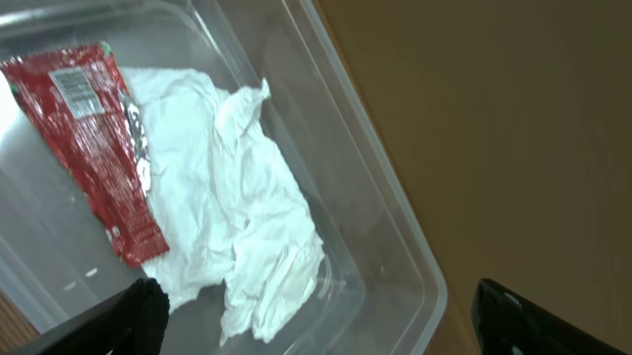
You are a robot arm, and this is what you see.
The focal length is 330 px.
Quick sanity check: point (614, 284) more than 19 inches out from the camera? No
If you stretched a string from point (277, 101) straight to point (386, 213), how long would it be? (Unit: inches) 4.8 inches
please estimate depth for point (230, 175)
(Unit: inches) 10.0 inches
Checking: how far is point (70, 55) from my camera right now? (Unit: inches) 7.9 inches
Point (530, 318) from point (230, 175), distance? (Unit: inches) 8.5 inches
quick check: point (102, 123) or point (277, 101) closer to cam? Point (102, 123)
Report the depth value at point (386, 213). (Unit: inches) 9.6 inches
